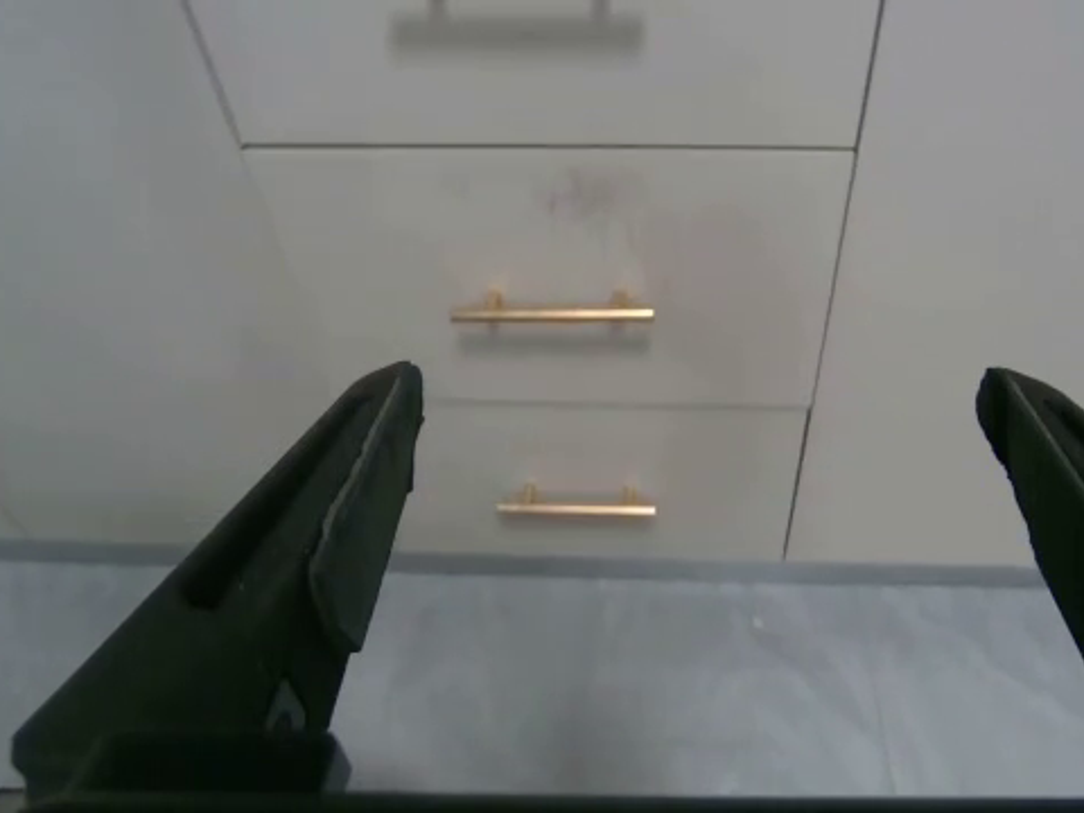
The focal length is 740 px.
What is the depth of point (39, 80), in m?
0.438
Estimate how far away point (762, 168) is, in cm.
44.8
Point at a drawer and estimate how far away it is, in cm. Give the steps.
Location: (696, 229)
Edge pixels: (292, 271), (830, 279)
Size in the image = sqrt((830 - 292)^2 + (279 - 271)^2) = 538 px
Physical size: about 37.3 cm
Depth = focal length * physical size / size in the image = 740 * 37.3 / 538 = 51.3 cm
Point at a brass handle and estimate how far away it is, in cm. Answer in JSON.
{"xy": [527, 506], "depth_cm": 65.6}
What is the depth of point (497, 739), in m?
0.707
